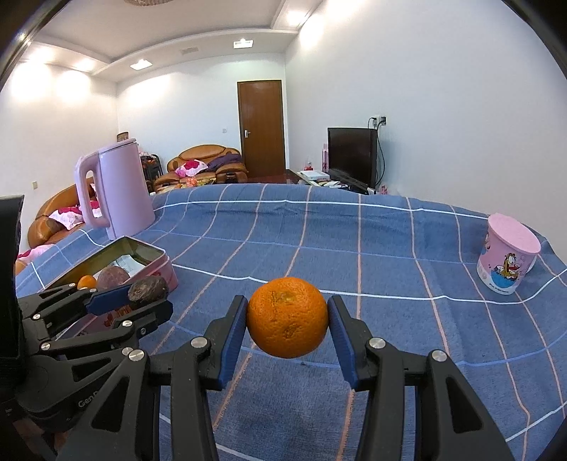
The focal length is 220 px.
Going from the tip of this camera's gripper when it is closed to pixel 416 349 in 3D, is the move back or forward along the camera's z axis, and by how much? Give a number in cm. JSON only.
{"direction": "forward", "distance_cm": 2.3}

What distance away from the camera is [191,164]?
3143 millimetres

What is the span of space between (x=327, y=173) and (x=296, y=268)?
85.75 inches

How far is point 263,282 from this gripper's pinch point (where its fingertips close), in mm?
130

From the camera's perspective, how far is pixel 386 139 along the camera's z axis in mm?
1354

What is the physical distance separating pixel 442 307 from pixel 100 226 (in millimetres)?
610

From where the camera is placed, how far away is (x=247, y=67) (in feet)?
10.458

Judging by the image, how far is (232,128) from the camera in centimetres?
371.4

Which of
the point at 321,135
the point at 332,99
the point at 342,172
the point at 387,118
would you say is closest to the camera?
the point at 387,118

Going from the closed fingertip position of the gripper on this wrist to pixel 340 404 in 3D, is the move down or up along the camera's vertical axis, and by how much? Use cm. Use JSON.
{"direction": "down", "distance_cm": 8.0}

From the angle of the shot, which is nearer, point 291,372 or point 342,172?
point 291,372

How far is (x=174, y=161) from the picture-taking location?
3.324m

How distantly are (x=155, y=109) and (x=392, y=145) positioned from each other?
4.240 meters

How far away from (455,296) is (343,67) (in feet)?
7.493

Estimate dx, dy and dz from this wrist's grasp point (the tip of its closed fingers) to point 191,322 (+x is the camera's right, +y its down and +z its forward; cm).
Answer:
(-9.9, 4.5, 7.2)

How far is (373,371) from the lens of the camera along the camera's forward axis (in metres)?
0.063

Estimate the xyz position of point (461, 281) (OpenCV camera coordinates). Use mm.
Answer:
(242, 51, 224)

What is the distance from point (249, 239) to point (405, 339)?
0.892 feet

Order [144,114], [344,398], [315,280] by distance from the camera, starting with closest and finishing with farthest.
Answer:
[344,398]
[315,280]
[144,114]

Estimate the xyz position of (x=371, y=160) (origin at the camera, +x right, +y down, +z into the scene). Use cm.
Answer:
(61.4, -60.1, 140.2)

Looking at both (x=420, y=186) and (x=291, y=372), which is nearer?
(x=291, y=372)

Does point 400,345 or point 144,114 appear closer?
point 400,345

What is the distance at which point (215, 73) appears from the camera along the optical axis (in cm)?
310.0

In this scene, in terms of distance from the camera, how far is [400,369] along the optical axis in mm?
57

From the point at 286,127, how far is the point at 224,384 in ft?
14.999

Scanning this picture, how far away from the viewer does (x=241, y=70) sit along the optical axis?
3188 millimetres

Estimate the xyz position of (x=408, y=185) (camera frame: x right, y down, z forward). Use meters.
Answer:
(0.819, -0.389, 1.260)
